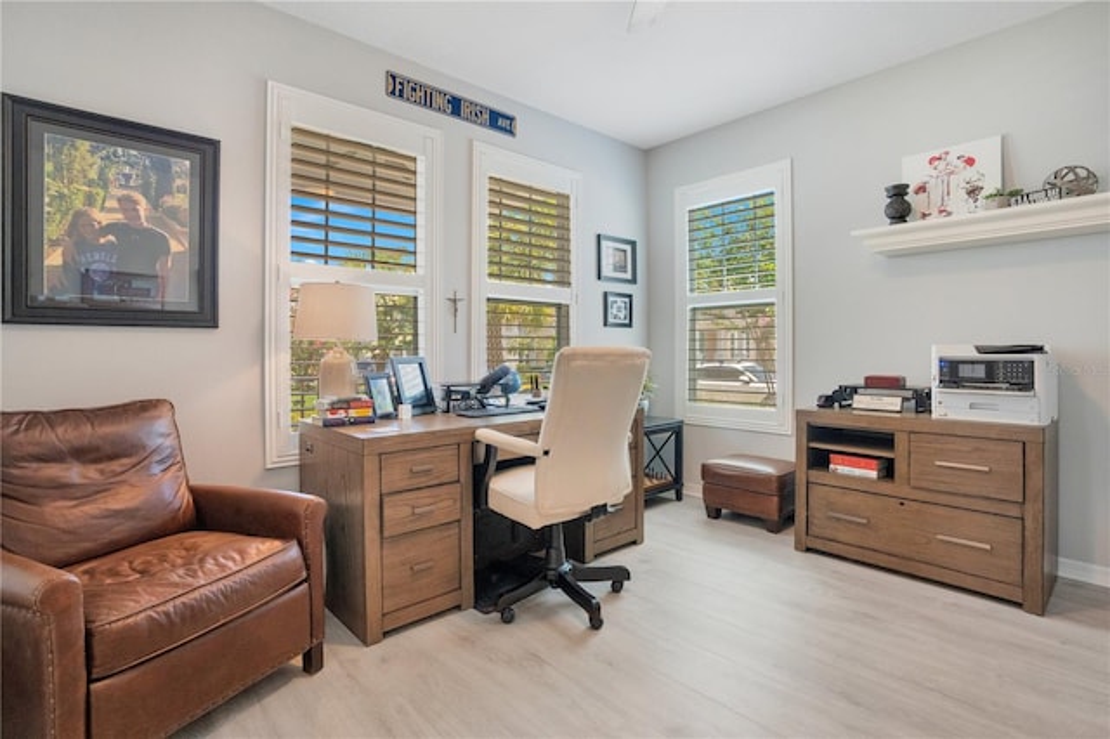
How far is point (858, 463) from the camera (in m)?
2.91
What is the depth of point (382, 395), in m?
2.69
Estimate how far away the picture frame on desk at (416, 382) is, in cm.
284.0
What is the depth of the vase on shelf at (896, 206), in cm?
311.9
